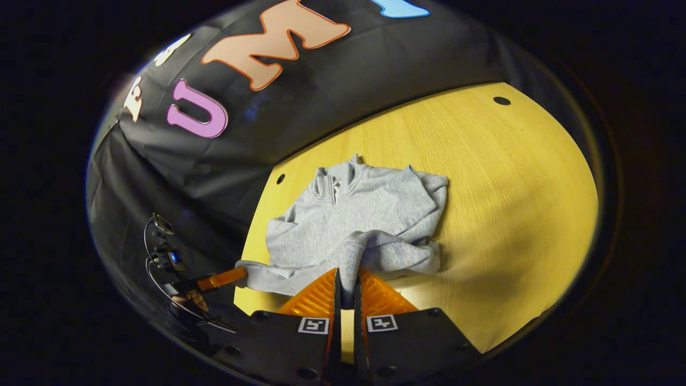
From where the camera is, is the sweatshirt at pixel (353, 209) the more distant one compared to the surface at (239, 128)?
nope
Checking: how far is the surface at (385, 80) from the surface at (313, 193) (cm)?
approximately 38.6 cm
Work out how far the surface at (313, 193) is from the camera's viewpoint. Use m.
approximately 0.456 m
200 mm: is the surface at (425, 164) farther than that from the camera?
yep
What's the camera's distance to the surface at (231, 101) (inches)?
approximately 13.5 in
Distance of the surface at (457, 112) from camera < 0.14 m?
nope
